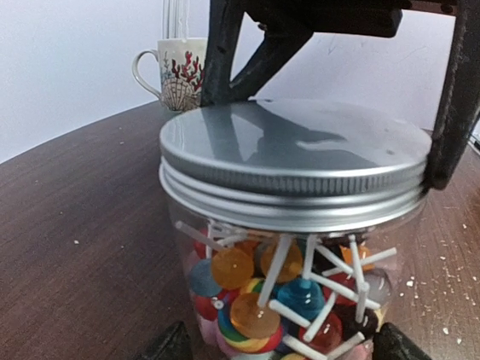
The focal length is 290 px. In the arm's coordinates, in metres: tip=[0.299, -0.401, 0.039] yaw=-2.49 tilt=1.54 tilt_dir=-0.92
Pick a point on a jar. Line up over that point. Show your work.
Jar: pixel (296, 195)
Spot straight below the gripper: (283, 340)
Error right in the image ≈ -0.001 m
Error up in the image ≈ -0.013 m, after correcting for the viewing angle (in raw pixels, the point is above the landing spot)
Image right, in the arm's axes = (cos(yaw), sin(yaw)) = (cos(-2.49), sin(-2.49)) = (-0.795, -0.606)
Image up, in the arm's axes = (-sin(yaw), cos(yaw)) = (0.606, -0.795)
Move = error right × image right + error up × image up = -0.001 × (-0.795, -0.606) + (-0.013) × (0.606, -0.795) = (-0.007, 0.011) m
Goal = tip + move = (0.299, -0.401) + (-0.007, 0.011) = (0.292, -0.390) m
Distance to move = √((-0.007)² + 0.011²) = 0.013 m
Lined up before the move (within 0.02 m)? 0.013 < 0.02, so yes
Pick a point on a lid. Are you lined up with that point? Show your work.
Lid: pixel (292, 165)
Spot straight below the gripper: (283, 340)
Error right in the image ≈ -0.002 m
Error up in the image ≈ -0.009 m, after correcting for the viewing angle (in raw pixels, the point is above the landing spot)
Image right, in the arm's axes = (cos(yaw), sin(yaw)) = (cos(-2.49), sin(-2.49)) = (-0.795, -0.606)
Image up, in the arm's axes = (-sin(yaw), cos(yaw)) = (0.606, -0.795)
Move = error right × image right + error up × image up = -0.002 × (-0.795, -0.606) + (-0.009) × (0.606, -0.795) = (-0.004, 0.008) m
Goal = tip + move = (0.299, -0.401) + (-0.004, 0.008) = (0.295, -0.393) m
Distance to move = √((-0.004)² + 0.008²) = 0.009 m
Lined up (within 0.02 m)? 0.009 < 0.02, so yes
